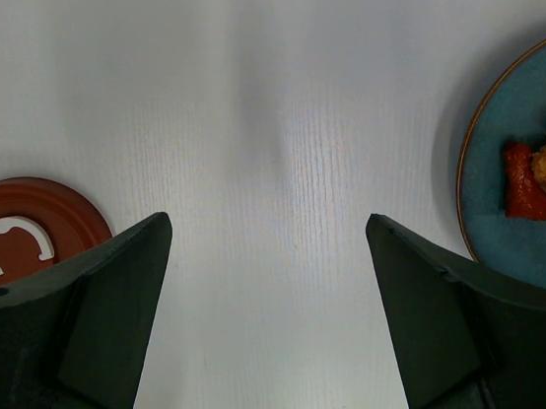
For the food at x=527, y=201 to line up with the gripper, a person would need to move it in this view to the left.
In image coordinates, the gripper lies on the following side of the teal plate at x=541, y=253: left.
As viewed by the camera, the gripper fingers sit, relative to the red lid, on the right.
